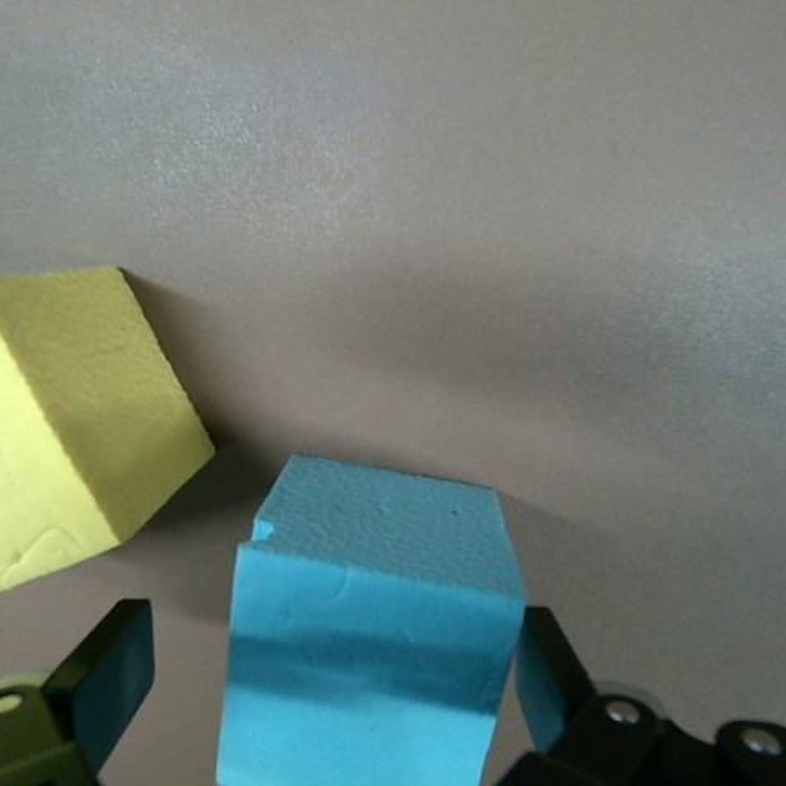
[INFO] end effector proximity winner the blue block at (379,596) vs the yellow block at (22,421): the blue block
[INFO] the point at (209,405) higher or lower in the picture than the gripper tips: higher
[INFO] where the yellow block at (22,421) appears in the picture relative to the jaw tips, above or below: above
